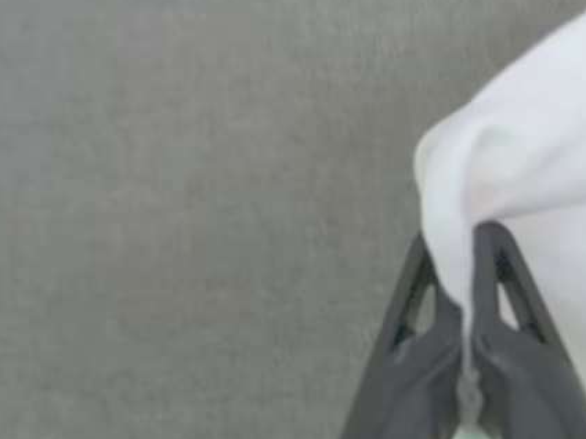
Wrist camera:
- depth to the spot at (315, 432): 24.2 cm.
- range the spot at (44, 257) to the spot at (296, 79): 11.9 cm.
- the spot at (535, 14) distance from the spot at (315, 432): 18.0 cm.
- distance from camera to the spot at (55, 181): 30.9 cm.
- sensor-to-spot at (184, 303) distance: 27.1 cm.
